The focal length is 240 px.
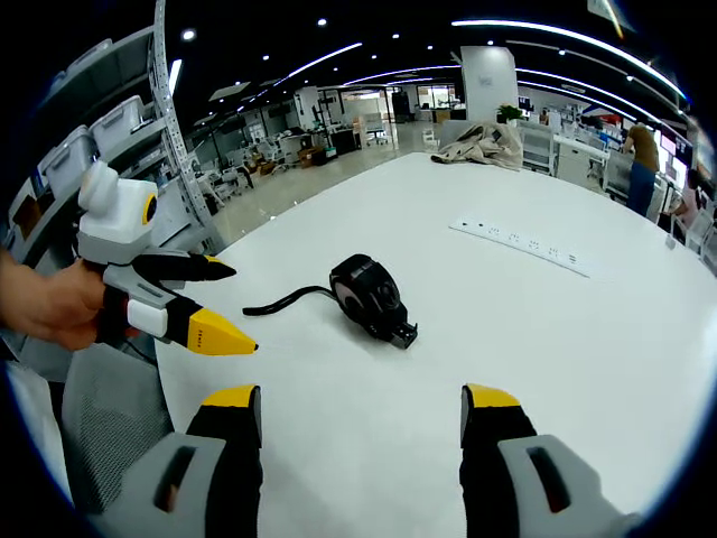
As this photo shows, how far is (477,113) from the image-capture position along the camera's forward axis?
384.3cm

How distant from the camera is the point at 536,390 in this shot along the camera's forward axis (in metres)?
0.181

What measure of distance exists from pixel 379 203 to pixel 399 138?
5.154m

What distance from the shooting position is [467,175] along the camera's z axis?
26.37 inches

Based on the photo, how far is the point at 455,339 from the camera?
0.845ft

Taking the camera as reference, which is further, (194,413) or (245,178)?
(245,178)

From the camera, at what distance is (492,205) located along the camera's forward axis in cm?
49.0

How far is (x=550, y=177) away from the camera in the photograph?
0.624 metres

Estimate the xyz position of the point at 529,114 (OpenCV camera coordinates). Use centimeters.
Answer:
(359.0, -348.7, 324.9)

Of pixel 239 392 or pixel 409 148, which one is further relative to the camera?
pixel 409 148

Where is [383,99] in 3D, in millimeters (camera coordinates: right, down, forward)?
(536, -4552, 4839)

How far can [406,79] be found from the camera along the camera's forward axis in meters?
4.593

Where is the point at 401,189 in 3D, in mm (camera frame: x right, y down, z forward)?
(109, -242, 628)

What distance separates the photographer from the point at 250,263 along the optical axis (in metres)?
0.470

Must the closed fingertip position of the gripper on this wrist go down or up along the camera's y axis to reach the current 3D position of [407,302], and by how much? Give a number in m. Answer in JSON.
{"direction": "up", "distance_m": 0.027}

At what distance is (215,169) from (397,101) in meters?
4.826

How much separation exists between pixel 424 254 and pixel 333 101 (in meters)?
6.260

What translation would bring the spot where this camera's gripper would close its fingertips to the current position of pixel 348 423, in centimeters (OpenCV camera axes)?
(-1.8, 8.4, 7.9)

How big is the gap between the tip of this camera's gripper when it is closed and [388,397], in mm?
116

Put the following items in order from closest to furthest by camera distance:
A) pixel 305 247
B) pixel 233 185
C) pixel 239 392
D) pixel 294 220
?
pixel 239 392 → pixel 305 247 → pixel 294 220 → pixel 233 185

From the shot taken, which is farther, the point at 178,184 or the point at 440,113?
the point at 440,113

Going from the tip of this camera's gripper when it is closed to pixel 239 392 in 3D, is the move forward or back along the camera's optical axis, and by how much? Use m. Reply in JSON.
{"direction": "back", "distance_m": 0.041}

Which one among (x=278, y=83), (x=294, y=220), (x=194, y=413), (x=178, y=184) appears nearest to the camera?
(x=194, y=413)

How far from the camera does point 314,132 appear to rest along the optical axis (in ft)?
14.354

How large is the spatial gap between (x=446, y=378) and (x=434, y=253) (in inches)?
8.65

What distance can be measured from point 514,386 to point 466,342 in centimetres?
8.0

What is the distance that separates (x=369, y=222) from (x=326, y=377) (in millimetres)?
350
